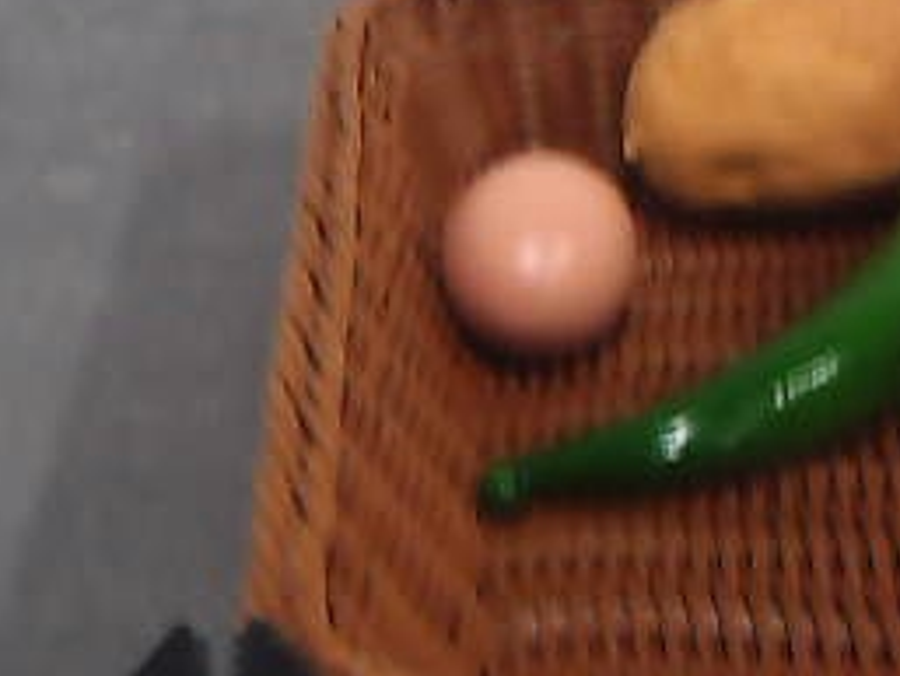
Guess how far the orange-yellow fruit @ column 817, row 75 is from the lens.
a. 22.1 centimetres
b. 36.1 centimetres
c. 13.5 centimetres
b.
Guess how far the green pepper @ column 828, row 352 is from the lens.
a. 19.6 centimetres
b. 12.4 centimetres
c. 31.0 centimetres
c.
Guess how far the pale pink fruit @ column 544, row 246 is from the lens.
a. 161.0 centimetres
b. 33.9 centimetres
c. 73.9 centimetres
b.
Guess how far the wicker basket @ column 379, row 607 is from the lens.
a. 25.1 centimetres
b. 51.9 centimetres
a.
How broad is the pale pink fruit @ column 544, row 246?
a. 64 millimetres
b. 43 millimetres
b.
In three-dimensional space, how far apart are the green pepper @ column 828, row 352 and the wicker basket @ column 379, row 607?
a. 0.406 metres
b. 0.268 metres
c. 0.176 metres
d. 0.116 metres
d.
